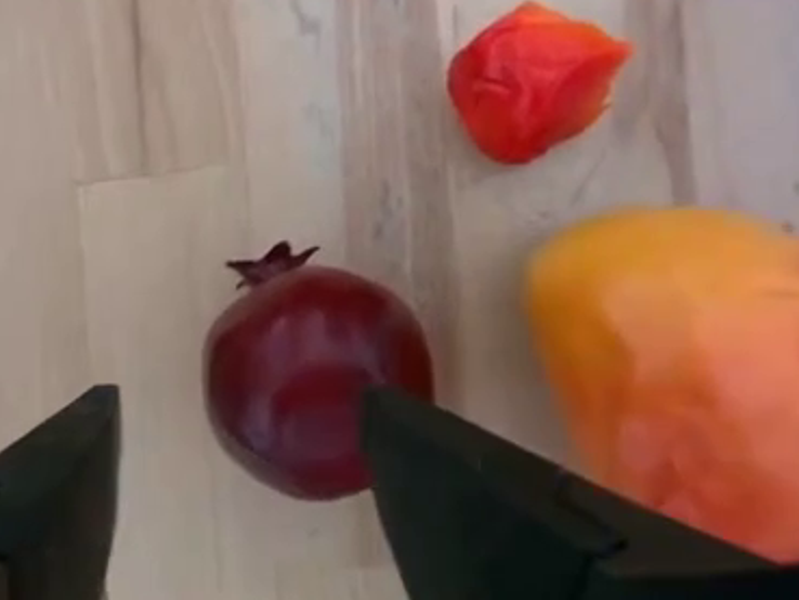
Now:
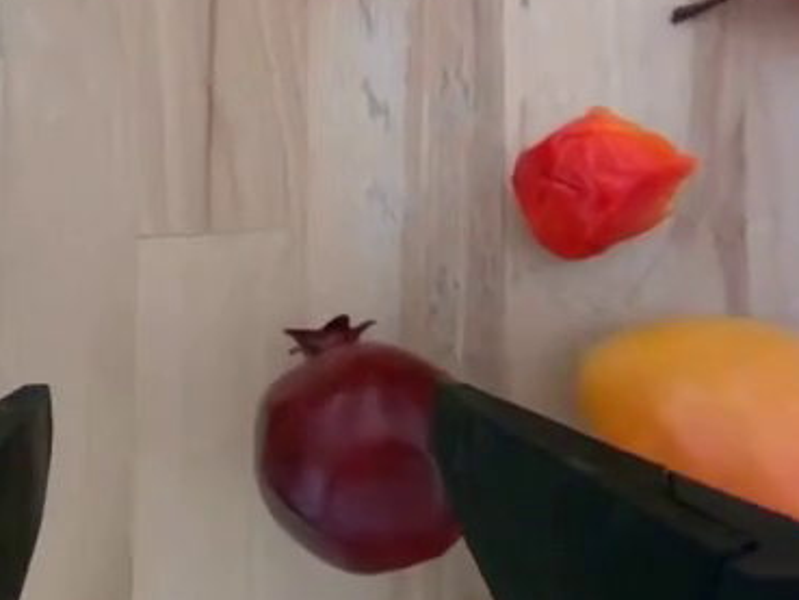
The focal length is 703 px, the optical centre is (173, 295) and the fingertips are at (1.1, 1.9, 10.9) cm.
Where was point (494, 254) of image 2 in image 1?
[436, 167]
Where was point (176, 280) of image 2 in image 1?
[118, 226]
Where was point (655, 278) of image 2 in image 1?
[598, 175]
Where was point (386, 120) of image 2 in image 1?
[317, 37]
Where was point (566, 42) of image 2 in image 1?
out of view
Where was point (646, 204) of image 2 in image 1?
[582, 98]
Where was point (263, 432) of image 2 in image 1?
[208, 368]
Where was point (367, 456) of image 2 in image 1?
[313, 380]
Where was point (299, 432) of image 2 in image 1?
[244, 363]
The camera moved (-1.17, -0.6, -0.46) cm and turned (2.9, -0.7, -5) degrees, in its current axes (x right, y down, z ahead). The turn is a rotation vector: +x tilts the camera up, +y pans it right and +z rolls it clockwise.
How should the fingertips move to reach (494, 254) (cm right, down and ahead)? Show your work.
Same point in image 1: (436, 167)
Lens distortion: small
With the camera's turn undone = (436, 167) rotated by (-2.9, 0.7, 5) degrees = (453, 227)
Disparity in x = 453 - 494 = -41 px
Pixels from centre = 453 - 173 = 280 px
Depth = (focal length * move right - pixels from centre * move ahead) / disparity = (703 * (-1.17) - 280 * (-0.46)) / (-41) = (-822.51 - (-128.8)) / (-41) = -693.71 / (-41) = 16.9 cm
Right of the camera = (x - centre x) * depth / focal length = (494 - 173) * 16.9 / 703 = 7.7 cm
Down from the camera = (y - centre y) * depth / focal length = (254 - 295) * 16.9 / 703 = -1.0 cm
Offset = (right, down, depth) - fingertips = (7.7, -1.0, 16.9) - (1.1, 1.9, 10.9) = (6.6, -2.9, 6.0) cm
If I closed now, would that point be between the fingertips? no
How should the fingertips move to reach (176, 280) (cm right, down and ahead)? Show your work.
Same point in image 1: (118, 226)
Lens distortion: small
With the camera's turn undone = (118, 226) rotated by (-2.9, 0.7, 5) degrees = (131, 258)
Disparity in x = 131 - 176 = -45 px
Pixels from centre = 131 - 173 = -42 px
Depth = (focal length * move right - pixels from centre * move ahead) / disparity = (703 * (-1.17) - (-42) * (-0.46)) / (-45) = (-822.51 - 19.32) / (-45) = -841.83 / (-45) = 18.7 cm
Right of the camera = (x - centre x) * depth / focal length = (176 - 173) * 18.7 / 703 = 0.1 cm
Down from the camera = (y - centre y) * depth / focal length = (280 - 295) * 18.7 / 703 = -0.4 cm
Offset = (right, down, depth) - fingertips = (0.1, -0.4, 18.7) - (1.1, 1.9, 10.9) = (-1.0, -2.3, 7.8) cm
If I closed now, would that point be between the fingertips? no
